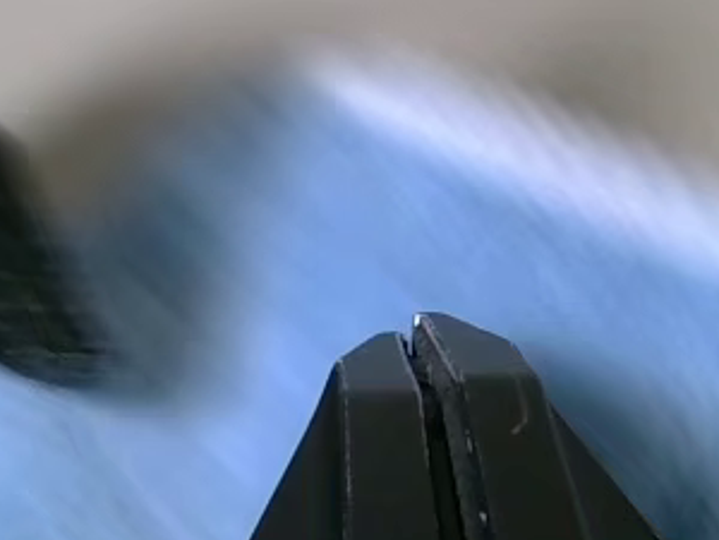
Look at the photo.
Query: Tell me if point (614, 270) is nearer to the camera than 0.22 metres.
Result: Yes.
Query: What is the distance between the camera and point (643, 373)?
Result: Approx. 0.105 metres.
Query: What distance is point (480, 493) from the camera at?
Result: Approx. 0.066 metres.
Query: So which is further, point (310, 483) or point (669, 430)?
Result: Point (669, 430).
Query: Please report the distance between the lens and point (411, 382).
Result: Approx. 0.078 metres.
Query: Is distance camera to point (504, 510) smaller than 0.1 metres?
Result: Yes.
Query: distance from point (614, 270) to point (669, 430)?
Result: Approx. 0.026 metres.
